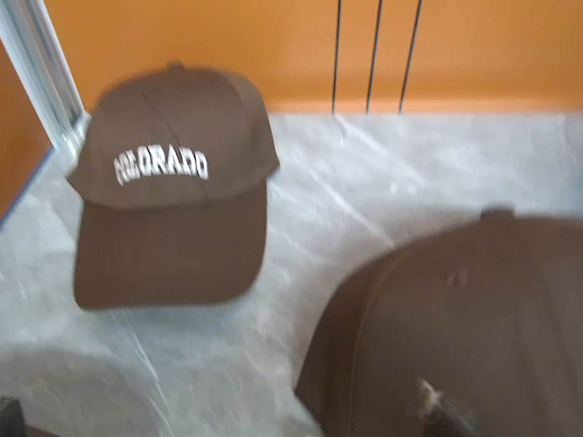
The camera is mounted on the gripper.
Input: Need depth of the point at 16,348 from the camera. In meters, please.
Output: 0.283 m.
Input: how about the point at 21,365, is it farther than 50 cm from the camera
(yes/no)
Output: No.
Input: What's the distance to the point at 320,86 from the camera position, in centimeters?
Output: 46.9 cm.
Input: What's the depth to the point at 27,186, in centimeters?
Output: 39.3 cm.
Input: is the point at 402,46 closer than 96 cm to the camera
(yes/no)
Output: Yes.
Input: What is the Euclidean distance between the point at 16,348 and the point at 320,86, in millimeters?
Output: 375 mm.
